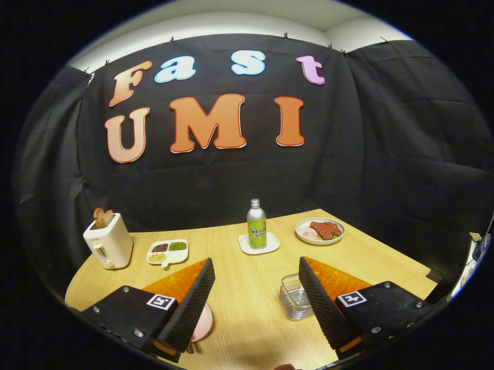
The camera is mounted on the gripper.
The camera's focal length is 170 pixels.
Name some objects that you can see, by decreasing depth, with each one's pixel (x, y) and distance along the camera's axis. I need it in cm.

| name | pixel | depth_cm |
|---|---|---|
| orange letter | [290, 135] | 77.4 |
| orange letter | [224, 115] | 68.4 |
| orange letter | [119, 149] | 61.6 |
| white divided plate | [272, 243] | 55.6 |
| green bottle | [256, 217] | 50.1 |
| white divided plate | [179, 256] | 47.0 |

